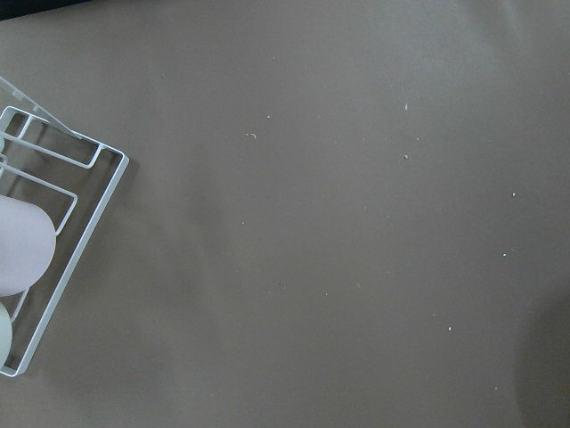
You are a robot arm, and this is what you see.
Question: camera to point 387,311 distance pls
Answer: Maybe 401 mm.

Question: I'd like the distance from the camera to point 481,328.
Answer: Maybe 403 mm.

Question: I want to know how far point 540,184 is from the camera.
Answer: Roughly 431 mm from the viewpoint.

Question: What depth does the camera see point 282,346 at?
Answer: The camera is 391 mm from point 282,346.

